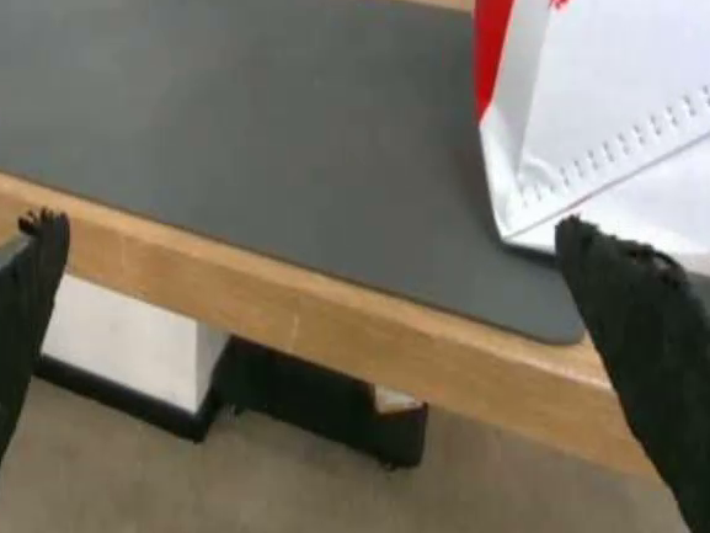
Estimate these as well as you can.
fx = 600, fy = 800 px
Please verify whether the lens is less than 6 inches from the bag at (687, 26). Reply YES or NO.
NO.

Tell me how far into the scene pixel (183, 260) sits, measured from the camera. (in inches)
9.2 inches.

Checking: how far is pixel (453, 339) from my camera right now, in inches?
8.5 inches.

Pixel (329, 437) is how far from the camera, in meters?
1.376 meters.

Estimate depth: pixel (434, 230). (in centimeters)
26.5 centimeters.

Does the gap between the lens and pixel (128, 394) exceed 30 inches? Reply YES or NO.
YES.

